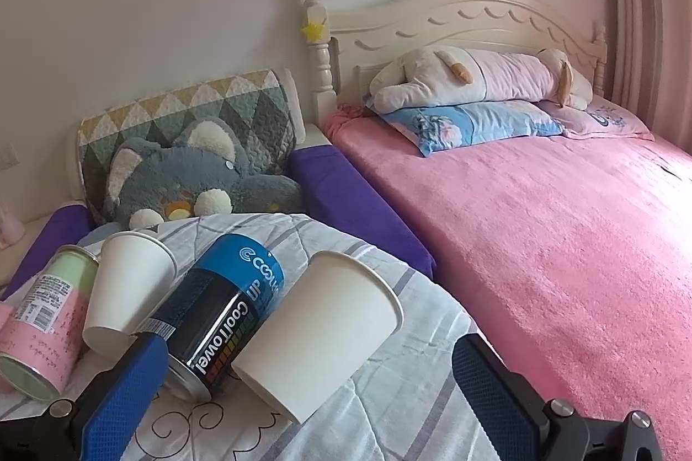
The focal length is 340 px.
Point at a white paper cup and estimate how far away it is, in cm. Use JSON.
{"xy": [340, 311], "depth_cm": 18.1}
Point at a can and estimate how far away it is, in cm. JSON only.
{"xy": [227, 294], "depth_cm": 20.9}
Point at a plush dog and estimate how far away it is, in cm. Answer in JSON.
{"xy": [199, 177], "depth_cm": 80.5}
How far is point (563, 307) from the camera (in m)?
0.385
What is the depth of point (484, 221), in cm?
56.8
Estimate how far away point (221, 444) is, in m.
0.173
